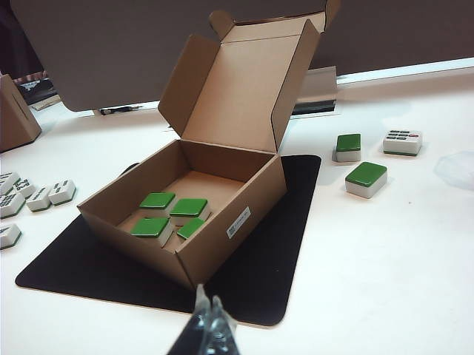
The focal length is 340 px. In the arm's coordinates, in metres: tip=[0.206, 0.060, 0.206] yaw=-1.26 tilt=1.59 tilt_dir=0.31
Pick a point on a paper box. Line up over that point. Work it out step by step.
Paper box: pixel (223, 255)
Spot straight below the gripper: below the image
Gap right in the image ≈ -0.060 m
Gap up in the image ≈ 0.215 m
Image right, in the arm's axes = (cos(yaw), sin(yaw)) = (cos(-1.26), sin(-1.26)) = (0.306, -0.952)
Image up, in the arm's axes = (-sin(yaw), cos(yaw)) = (0.952, 0.306)
Move = gap right × image right + gap up × image up = -0.060 × (0.306, -0.952) + 0.215 × (0.952, 0.306) = (0.186, 0.123) m
New position = tip + move = (0.206, 0.060) + (0.186, 0.123) = (0.392, 0.183) m
Distance to move = √(0.186² + 0.123²) = 0.223 m
Lined up before moving (within 0.02 m)? 0.223 ≥ 0.02, so no
